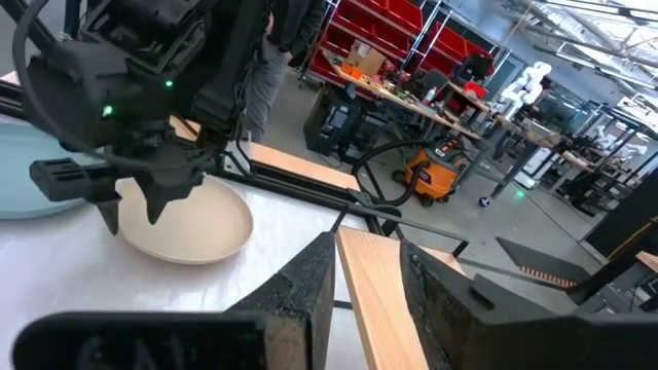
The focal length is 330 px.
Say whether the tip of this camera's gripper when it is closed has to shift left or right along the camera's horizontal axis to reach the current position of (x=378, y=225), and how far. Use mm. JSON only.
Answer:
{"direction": "right", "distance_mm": 97}

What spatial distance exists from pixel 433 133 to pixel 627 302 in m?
2.052

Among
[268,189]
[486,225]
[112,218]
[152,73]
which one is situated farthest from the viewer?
[486,225]

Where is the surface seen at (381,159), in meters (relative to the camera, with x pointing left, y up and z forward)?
(-0.538, 0.284, 3.474)

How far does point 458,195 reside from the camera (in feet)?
12.039

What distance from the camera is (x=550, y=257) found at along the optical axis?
3437mm

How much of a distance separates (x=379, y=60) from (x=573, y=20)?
328.0 cm

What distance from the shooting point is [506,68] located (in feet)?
15.144

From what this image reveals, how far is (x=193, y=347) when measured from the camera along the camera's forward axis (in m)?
0.036

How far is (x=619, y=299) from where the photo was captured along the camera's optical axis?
2039 mm

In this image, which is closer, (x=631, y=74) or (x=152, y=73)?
(x=152, y=73)

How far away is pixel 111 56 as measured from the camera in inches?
10.44

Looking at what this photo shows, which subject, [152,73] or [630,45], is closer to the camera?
[152,73]

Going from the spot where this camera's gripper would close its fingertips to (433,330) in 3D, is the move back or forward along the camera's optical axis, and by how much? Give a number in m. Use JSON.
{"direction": "back", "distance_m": 0.032}

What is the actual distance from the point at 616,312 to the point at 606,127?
12.416 ft

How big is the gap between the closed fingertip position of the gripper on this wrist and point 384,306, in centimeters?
25.3

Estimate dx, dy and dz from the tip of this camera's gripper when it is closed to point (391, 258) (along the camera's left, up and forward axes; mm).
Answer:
(-64, -69, 298)

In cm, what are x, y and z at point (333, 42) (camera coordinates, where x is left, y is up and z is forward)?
(-3.7, 168.1, 385.6)

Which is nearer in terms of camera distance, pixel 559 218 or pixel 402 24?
pixel 402 24

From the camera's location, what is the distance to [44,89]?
0.241 metres

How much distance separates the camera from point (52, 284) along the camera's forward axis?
347 mm

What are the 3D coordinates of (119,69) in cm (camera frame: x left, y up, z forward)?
(17.2, 9.6, 26.8)

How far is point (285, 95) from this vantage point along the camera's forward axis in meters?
3.766

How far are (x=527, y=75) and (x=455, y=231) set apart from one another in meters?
1.557

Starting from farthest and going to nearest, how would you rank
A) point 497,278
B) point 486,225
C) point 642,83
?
point 642,83 > point 486,225 > point 497,278

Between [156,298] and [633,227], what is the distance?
14.569ft

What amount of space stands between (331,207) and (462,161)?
2813 mm
